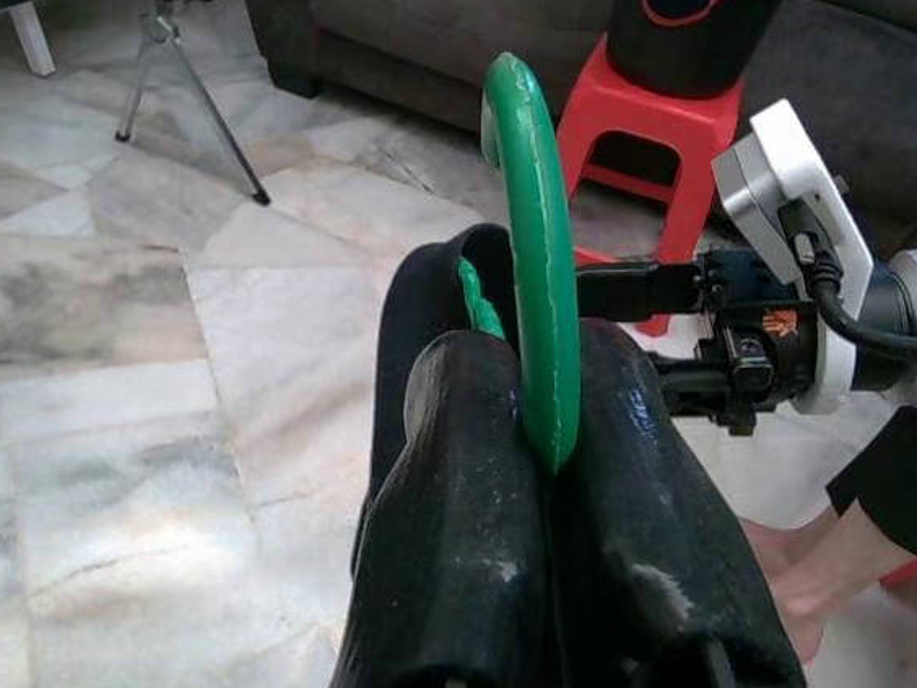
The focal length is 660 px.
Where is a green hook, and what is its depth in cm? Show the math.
Location: (517, 139)
Endpoints: (506, 53), (565, 462)
Size in pixels = sqrt((565 - 506)^2 + (462 - 53)^2) = 413 px
Physical size ≈ 4.5 cm
Depth = focal length * physical size / size in pixels = 660 * 4.5 / 413 = 7.2 cm
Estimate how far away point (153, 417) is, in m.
1.024
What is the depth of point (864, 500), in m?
0.714
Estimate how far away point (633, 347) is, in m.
0.084
